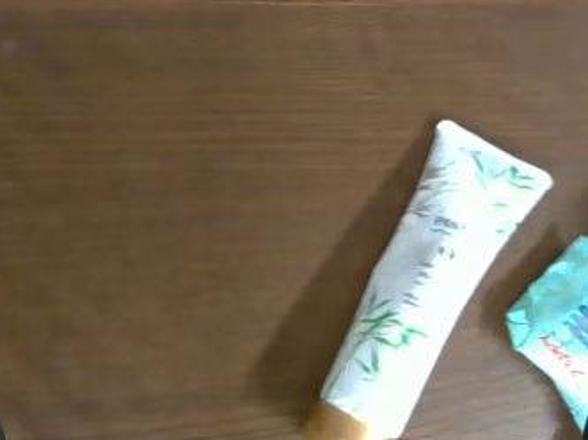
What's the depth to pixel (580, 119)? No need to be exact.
39cm
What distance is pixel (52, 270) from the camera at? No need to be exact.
34cm
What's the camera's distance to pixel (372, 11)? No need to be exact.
38cm
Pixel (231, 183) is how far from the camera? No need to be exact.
36cm
